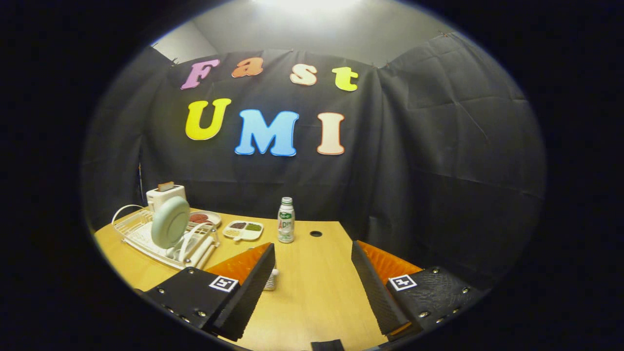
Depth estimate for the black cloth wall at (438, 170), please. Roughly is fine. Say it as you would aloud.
Fifty-five centimetres.
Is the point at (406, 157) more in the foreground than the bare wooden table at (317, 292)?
Nope.
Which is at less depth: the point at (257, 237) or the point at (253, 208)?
The point at (257, 237).
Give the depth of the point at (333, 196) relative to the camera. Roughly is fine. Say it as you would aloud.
Ninety-seven centimetres.
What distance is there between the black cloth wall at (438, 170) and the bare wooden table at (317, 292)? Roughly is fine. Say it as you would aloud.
Sixty-nine centimetres.
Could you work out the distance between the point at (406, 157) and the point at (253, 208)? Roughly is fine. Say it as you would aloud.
Ninety-two centimetres.
